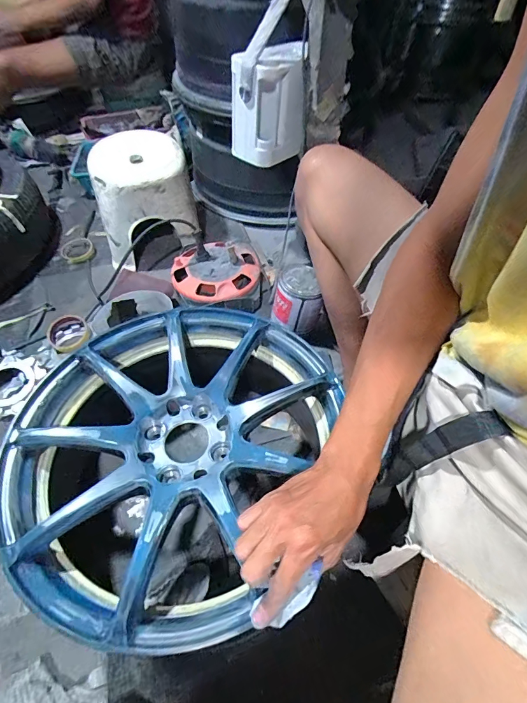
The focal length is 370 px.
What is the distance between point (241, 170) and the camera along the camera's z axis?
1.007 meters

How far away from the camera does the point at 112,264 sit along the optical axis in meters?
0.940

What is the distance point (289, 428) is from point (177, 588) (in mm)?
306

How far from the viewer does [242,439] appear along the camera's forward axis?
472mm

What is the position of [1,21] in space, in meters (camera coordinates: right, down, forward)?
(-0.747, -0.939, 1.051)

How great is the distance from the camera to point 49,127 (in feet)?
4.654

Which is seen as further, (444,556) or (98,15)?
(98,15)

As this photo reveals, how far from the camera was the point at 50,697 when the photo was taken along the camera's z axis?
0.445 m

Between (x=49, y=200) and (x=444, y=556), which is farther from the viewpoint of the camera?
(x=49, y=200)

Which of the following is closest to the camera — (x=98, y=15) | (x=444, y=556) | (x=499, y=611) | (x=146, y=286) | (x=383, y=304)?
(x=499, y=611)

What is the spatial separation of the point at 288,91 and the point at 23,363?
71.1 cm

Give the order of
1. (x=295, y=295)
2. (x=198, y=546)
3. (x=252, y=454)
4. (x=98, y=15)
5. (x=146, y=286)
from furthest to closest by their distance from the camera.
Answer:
(x=98, y=15) > (x=146, y=286) > (x=295, y=295) > (x=198, y=546) > (x=252, y=454)

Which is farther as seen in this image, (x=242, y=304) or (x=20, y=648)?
(x=242, y=304)

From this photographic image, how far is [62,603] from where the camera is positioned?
35.8 cm

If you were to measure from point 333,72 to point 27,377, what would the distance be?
781mm

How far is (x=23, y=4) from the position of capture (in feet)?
3.448

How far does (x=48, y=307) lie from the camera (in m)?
0.848

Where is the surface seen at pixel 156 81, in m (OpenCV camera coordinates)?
(-0.401, -1.011, 1.380)

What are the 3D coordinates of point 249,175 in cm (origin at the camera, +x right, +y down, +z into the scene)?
(-3.9, -47.9, 100.2)

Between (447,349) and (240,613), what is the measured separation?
1.053ft

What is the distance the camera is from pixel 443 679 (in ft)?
0.727

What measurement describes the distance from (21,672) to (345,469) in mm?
505

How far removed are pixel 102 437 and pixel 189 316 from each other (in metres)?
0.229
